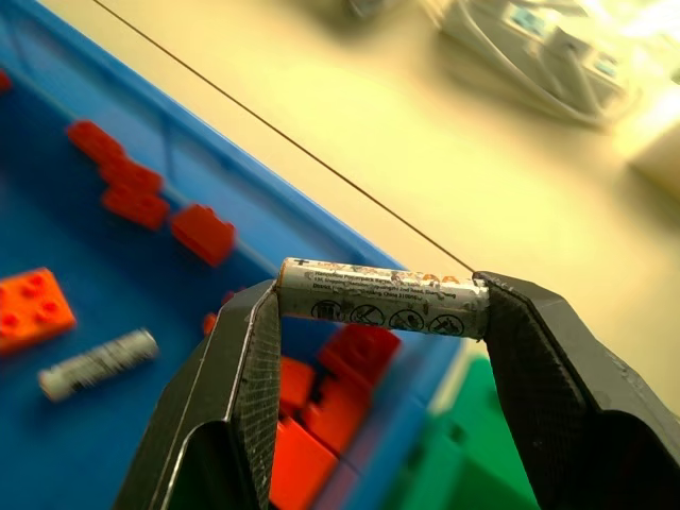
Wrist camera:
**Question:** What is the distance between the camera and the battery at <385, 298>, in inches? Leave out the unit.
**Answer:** 4

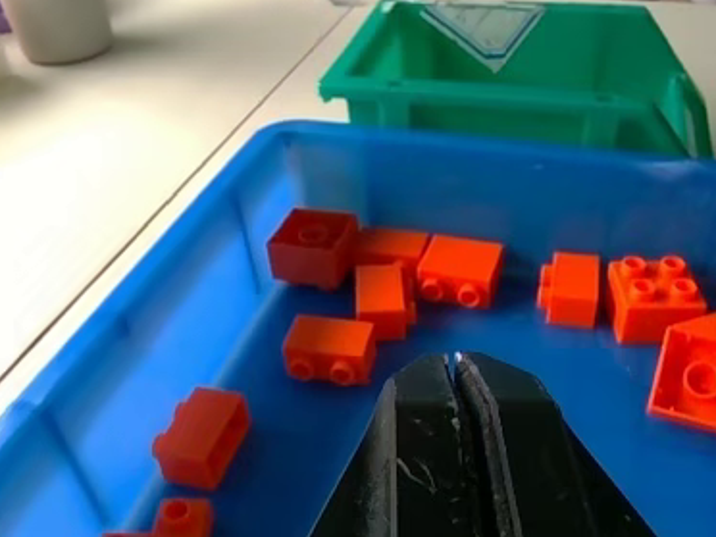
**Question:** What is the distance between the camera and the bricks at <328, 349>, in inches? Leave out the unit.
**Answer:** 11

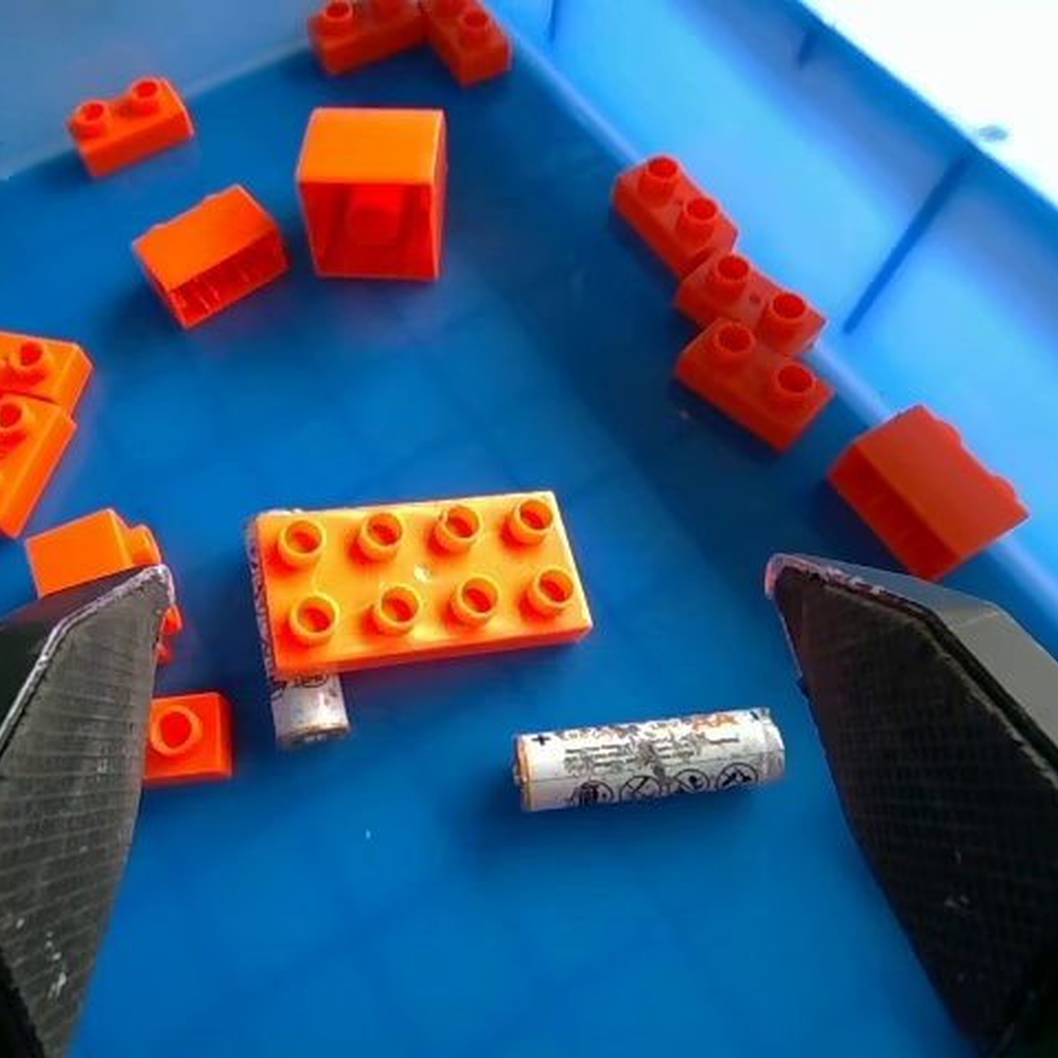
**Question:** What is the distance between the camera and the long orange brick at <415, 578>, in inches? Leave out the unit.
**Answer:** 7

